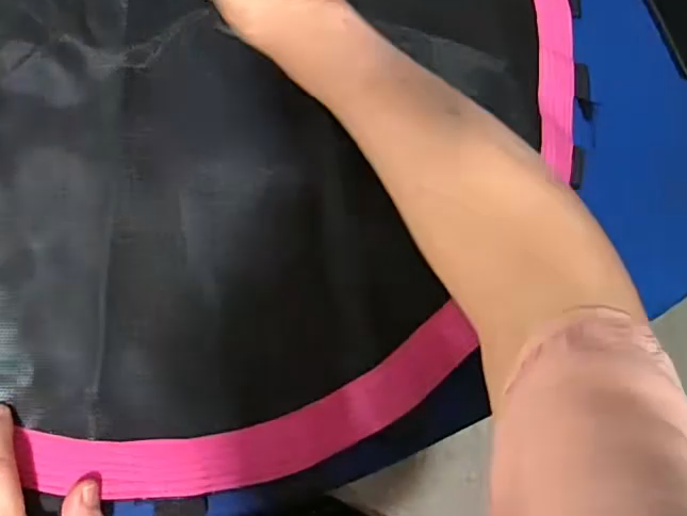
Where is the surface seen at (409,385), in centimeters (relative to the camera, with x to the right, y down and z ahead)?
(4.6, 8.1, 42.3)

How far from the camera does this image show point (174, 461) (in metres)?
0.38

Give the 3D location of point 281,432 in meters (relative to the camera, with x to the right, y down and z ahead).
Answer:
(-0.034, 0.108, 0.399)

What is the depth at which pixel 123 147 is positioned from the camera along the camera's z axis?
15.76 inches

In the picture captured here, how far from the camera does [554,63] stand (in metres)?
0.50

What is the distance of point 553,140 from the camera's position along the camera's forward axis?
471mm

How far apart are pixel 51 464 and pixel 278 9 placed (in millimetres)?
317

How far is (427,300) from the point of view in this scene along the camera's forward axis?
44.6cm

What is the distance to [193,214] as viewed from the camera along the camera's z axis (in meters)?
0.41

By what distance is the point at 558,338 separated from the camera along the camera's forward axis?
0.966 feet

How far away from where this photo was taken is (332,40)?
0.38 metres

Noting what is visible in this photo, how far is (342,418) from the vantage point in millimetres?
410

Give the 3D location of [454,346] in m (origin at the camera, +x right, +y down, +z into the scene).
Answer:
(0.076, 0.057, 0.431)
